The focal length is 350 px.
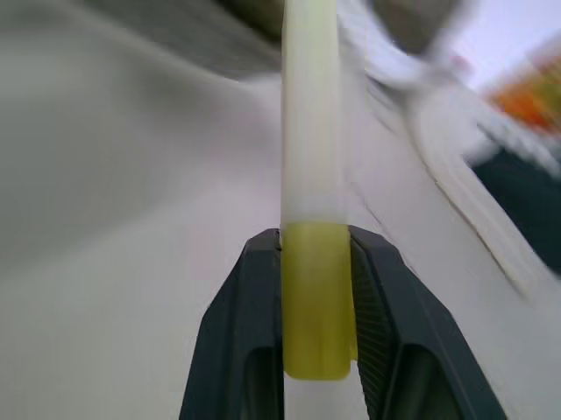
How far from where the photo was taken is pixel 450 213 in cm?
37.8

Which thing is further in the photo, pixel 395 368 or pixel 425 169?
pixel 425 169

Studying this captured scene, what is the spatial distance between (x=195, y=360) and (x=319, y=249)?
0.04 m

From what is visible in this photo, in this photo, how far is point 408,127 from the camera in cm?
39.1

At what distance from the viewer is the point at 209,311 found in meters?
0.07

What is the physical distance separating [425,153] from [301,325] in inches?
13.66

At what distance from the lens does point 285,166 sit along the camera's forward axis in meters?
0.10

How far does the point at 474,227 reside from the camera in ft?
1.25

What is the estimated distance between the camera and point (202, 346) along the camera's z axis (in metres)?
0.06

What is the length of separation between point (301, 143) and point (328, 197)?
1.8 cm

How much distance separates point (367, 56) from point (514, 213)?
0.733 ft

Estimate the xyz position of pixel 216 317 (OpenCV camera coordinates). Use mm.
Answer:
(-11, 20, 65)

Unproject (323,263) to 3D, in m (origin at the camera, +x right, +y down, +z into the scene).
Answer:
(0.011, 0.013, 0.083)

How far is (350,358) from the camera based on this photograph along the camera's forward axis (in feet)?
0.26

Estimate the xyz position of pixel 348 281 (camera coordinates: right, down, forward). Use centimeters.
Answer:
(1.7, 1.7, 8.3)

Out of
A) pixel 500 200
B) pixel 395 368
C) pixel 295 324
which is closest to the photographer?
pixel 395 368

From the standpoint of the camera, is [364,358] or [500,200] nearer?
[364,358]

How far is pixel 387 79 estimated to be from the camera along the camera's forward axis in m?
0.36

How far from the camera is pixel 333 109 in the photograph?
0.10 metres

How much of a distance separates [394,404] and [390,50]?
1.180 feet

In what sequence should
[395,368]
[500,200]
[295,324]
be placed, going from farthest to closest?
1. [500,200]
2. [295,324]
3. [395,368]

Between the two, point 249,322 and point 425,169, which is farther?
point 425,169
